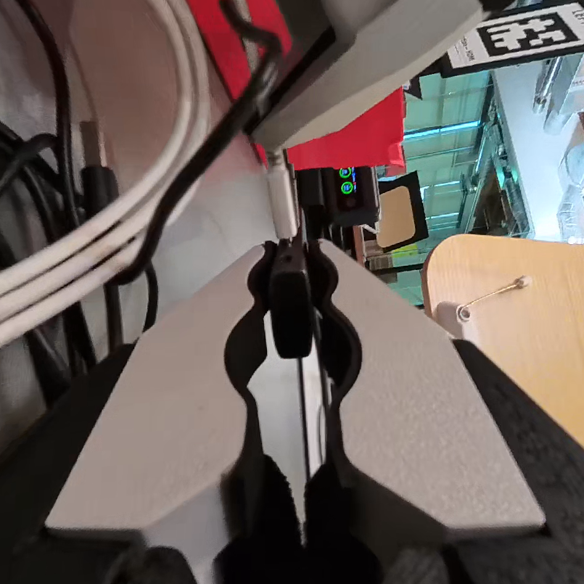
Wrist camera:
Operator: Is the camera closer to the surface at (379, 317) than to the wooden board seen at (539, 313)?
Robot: yes
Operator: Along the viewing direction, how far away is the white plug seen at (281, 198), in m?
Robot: 0.131 m
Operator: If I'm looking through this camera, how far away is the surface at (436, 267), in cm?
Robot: 40.3 cm
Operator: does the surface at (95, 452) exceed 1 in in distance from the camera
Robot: yes
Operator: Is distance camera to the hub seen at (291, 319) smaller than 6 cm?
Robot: no
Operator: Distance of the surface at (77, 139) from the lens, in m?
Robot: 0.138 m
